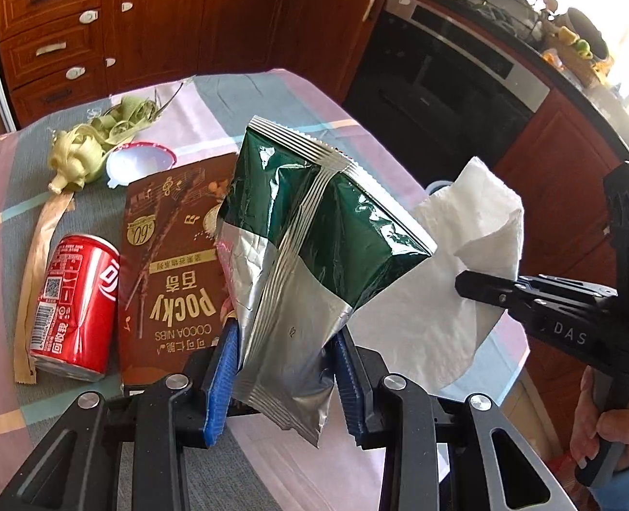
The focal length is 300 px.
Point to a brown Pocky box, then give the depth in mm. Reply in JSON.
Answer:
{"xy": [168, 273], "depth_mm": 180}

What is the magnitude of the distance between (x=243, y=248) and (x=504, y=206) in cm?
17.4

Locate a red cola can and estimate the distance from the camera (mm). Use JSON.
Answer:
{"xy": [74, 307], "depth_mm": 137}

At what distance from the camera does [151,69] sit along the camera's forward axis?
2.967 feet

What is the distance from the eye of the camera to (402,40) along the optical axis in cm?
74.6

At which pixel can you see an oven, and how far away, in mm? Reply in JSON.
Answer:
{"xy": [446, 75], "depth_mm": 699}

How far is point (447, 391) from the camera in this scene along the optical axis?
0.238 meters

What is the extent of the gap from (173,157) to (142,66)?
3.429 feet

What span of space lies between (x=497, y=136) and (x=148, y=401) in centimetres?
90.0

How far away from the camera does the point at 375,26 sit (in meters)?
0.787

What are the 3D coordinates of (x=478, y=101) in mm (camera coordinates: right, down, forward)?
(475, -424, 663)

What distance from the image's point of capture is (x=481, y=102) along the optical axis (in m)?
0.657

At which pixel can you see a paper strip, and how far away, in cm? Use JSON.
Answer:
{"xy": [38, 268], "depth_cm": 16.5}

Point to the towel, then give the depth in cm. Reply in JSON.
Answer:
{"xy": [451, 287], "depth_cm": 19.2}

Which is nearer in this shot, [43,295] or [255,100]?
[43,295]

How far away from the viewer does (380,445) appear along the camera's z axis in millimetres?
68

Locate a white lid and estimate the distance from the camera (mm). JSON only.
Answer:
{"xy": [139, 163], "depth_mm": 251}

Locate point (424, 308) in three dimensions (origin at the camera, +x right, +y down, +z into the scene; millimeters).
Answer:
(79, 37, 199)

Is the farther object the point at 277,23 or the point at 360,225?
the point at 277,23

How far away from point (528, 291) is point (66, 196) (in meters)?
0.385

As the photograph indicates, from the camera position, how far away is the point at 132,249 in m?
0.188

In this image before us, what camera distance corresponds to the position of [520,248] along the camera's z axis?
159 mm

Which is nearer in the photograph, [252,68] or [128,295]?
[128,295]
